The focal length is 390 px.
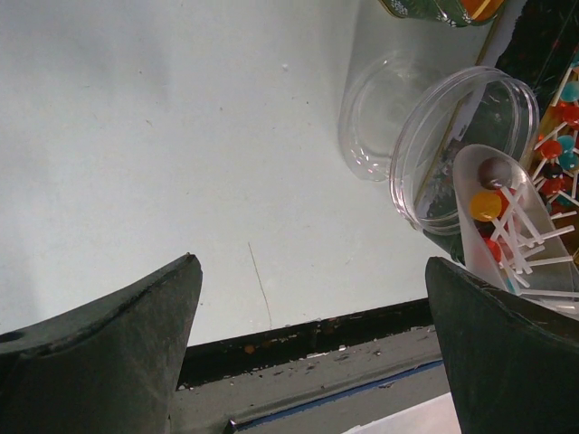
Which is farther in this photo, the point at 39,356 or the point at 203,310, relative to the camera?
the point at 203,310

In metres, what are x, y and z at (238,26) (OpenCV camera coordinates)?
(-0.022, -0.083, 0.172)

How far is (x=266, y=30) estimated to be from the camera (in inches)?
6.95

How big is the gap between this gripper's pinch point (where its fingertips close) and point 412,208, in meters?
0.067

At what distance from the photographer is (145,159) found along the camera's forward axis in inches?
7.22

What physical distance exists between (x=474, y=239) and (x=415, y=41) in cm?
11.5

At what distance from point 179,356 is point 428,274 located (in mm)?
92

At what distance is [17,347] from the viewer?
0.218 ft

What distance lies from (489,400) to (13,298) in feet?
0.671

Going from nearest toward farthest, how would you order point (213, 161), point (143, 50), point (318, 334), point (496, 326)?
point (496, 326), point (143, 50), point (213, 161), point (318, 334)

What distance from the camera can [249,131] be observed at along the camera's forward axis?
19.6cm

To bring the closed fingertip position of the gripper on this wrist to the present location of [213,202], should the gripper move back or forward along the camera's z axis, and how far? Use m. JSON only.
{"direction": "forward", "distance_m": 0.059}

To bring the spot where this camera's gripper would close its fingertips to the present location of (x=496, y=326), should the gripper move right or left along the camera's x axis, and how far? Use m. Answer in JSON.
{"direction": "right", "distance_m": 0.041}

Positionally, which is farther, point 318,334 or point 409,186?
point 318,334

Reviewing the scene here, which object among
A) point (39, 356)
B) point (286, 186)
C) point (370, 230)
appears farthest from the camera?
point (370, 230)

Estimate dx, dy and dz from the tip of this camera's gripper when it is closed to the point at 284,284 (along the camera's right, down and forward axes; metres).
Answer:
(-0.011, 0.026, 0.107)

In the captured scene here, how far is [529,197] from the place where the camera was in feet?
0.555

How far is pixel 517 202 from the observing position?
0.557 feet

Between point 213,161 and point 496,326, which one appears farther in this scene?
point 213,161

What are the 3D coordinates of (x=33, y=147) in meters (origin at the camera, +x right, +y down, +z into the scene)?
(-0.103, -0.028, 0.164)

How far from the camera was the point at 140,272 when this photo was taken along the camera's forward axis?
21.0cm

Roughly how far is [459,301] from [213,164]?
5.24 inches

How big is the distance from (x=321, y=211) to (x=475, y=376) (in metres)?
0.149

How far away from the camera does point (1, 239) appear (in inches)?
6.93

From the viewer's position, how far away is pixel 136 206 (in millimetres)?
192

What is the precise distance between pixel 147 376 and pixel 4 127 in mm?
118

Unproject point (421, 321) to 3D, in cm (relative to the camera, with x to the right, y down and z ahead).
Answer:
(12.1, 9.6, 34.8)
